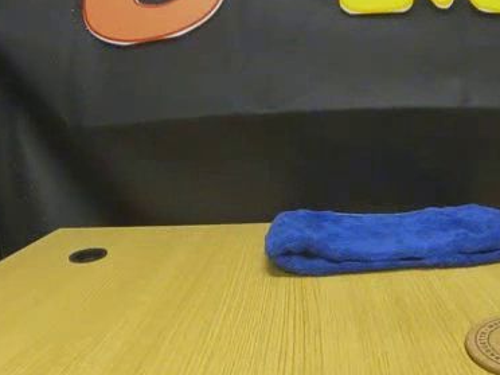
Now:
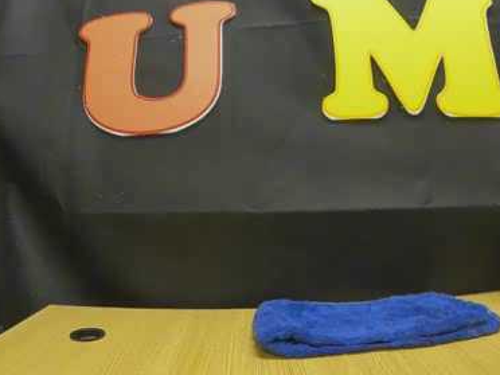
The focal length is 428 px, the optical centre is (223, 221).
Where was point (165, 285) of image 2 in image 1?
[178, 203]
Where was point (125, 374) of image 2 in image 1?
[118, 296]
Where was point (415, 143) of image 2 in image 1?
[447, 39]
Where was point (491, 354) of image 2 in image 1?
out of view
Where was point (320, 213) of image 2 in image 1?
[344, 116]
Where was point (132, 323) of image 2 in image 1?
[136, 241]
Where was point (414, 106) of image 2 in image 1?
[443, 0]
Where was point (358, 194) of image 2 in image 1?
[385, 94]
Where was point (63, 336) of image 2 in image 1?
[62, 259]
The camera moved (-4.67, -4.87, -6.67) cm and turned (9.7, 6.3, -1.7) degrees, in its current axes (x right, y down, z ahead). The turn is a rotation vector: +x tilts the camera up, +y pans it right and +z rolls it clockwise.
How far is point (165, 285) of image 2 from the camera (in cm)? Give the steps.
Same point in image 1: (178, 203)
Lens distortion: too large to triangulate
Estimated depth ~ 73.0 cm
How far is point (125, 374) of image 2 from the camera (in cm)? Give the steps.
Same point in image 1: (118, 296)
Lens distortion: too large to triangulate
Estimated depth ~ 45.7 cm
